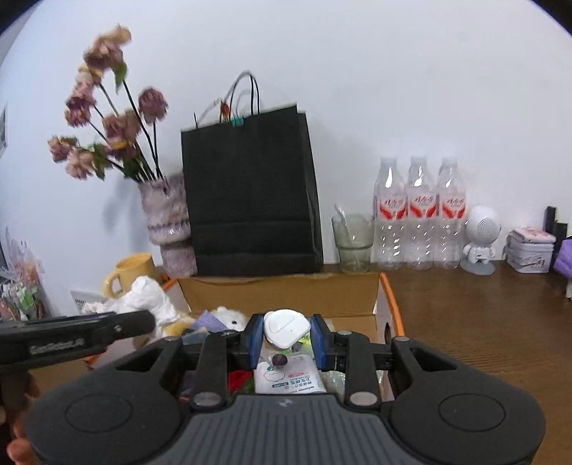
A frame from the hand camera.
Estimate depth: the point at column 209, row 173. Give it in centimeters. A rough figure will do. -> 48 centimeters
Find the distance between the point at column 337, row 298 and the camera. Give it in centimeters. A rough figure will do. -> 38 centimeters
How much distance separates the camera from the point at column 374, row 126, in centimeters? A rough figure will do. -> 47 centimeters
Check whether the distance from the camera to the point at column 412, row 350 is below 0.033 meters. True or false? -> False
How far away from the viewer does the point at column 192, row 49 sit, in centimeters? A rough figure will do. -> 47 centimeters
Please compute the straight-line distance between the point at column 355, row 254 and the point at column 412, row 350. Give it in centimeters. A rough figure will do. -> 44 centimeters
